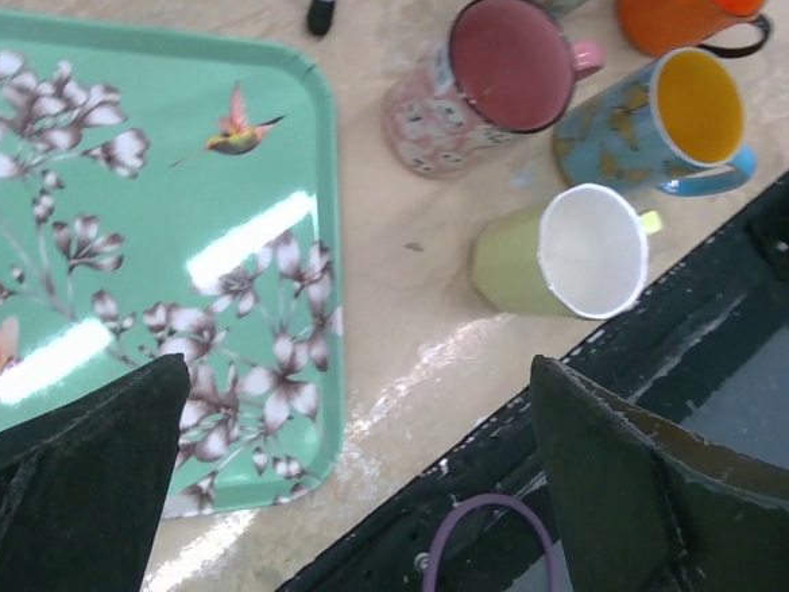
<question>If the pink mug seen at (486, 93) stays put, which way does the orange mug seen at (680, 4) go to reach it, right or left?</question>
<answer>left</answer>
<question>I need the pink mug seen at (486, 93) at the blue mug seen at (656, 132). Do I move it left or right in the picture?</question>
<answer>right</answer>
<question>Is the pink mug seen at (486, 93) narrow enough relative to a 20cm gripper opening? Reply YES or NO.</question>
<answer>YES</answer>
<question>Compared to the orange mug seen at (680, 4), which way vertically is the pink mug seen at (486, 93) in the image, down or up?</question>
<answer>down</answer>
